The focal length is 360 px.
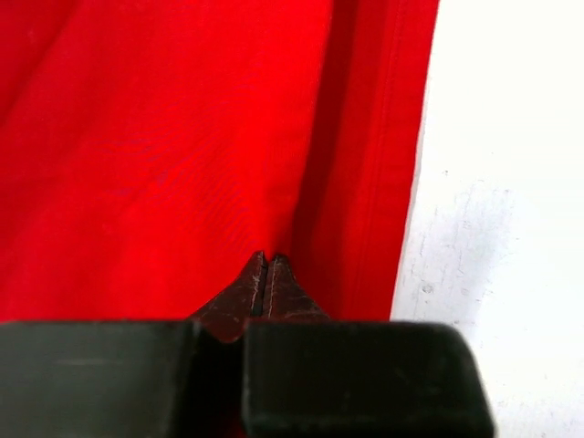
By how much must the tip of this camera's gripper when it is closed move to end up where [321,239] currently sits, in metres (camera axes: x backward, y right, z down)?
(-0.016, 0.022, -0.009)

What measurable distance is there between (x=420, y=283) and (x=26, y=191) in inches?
8.34

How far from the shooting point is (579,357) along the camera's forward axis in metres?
0.16

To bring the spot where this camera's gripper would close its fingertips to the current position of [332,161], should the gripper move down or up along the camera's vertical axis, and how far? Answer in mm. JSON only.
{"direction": "up", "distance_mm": 43}

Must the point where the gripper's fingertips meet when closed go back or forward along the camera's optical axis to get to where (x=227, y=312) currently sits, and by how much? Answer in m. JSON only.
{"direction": "back", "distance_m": 0.065}

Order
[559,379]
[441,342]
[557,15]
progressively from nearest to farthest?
[441,342], [557,15], [559,379]

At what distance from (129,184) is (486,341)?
19.3cm

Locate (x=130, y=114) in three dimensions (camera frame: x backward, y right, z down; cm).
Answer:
(-17.5, -7.6, -5.3)

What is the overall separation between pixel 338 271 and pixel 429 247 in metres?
0.04

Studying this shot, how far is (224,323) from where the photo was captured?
0.08m

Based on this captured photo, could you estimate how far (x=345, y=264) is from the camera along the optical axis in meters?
0.17

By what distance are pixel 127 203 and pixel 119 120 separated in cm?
4.2

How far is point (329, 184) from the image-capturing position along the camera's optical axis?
16.1 centimetres

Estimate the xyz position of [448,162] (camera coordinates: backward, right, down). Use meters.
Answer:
(-0.146, 0.067, -0.024)

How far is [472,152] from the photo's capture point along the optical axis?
5.62 inches

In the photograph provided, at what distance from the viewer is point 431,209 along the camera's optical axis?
0.15 m

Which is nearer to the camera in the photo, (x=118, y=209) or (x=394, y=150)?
(x=394, y=150)

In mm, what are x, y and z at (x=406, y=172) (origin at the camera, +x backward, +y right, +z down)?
(-153, 52, -21)

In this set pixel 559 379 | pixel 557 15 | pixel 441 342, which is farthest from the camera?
pixel 559 379

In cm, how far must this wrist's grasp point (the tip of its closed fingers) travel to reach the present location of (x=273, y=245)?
1.8

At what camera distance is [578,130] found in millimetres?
132

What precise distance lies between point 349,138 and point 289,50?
4.5 centimetres

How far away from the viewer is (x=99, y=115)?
17.8 centimetres

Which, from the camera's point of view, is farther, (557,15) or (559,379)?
(559,379)

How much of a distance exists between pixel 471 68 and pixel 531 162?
0.144ft

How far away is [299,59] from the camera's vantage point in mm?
149
